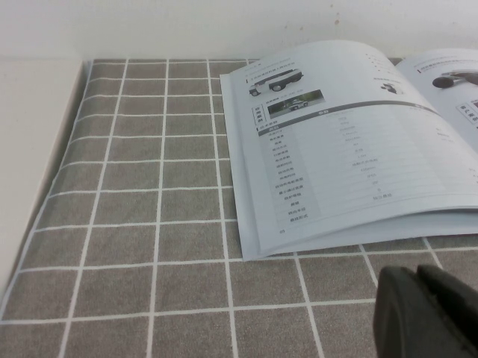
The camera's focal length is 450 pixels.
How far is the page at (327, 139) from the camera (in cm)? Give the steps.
Real span: about 18.3 cm
Edges: (242, 157), (438, 116)
Span in pixels = sqrt((438 - 242)^2 + (157 - 116)^2) = 200 px
Depth = focal length * real span / span in pixels = 450 * 18.3 / 200 = 41.2 cm
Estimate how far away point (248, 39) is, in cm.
56.1
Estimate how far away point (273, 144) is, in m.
0.41
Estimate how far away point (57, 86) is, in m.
0.51
